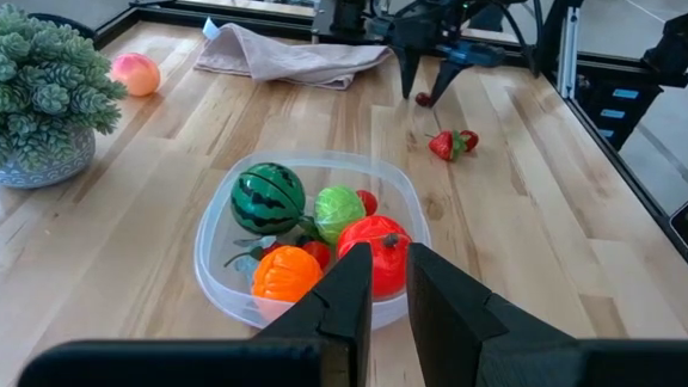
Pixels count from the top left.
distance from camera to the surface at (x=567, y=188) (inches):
17.4
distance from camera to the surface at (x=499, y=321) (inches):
2.4
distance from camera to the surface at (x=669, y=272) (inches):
13.9
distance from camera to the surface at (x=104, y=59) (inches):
14.0
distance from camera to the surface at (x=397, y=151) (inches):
18.6
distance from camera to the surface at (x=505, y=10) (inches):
16.4
